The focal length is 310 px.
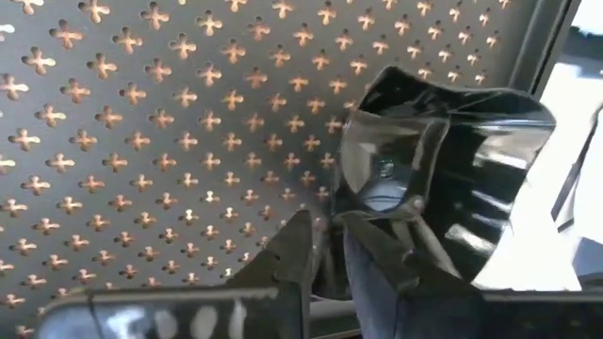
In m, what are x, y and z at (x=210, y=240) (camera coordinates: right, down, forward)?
(-0.040, 0.029, 0.131)

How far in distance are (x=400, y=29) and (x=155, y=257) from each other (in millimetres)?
135

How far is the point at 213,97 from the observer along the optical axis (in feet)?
0.355

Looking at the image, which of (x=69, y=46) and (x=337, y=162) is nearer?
(x=69, y=46)

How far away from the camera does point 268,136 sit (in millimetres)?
121

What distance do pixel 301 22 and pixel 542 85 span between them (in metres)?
0.132

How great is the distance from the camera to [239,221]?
132mm

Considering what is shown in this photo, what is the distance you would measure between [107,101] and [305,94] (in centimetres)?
6.8

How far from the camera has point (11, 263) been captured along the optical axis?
4.23 inches

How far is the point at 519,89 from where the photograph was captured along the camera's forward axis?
15.2 centimetres

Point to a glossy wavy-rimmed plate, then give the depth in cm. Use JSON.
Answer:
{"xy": [443, 169], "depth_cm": 13.4}

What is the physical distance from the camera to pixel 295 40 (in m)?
0.109

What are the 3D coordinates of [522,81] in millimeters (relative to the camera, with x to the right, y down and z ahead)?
(109, -45, 150)

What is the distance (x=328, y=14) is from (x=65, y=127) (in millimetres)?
96

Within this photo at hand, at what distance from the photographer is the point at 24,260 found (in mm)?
108

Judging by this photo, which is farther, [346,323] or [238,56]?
[346,323]

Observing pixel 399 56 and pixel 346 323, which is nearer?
pixel 399 56

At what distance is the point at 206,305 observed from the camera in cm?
3.6
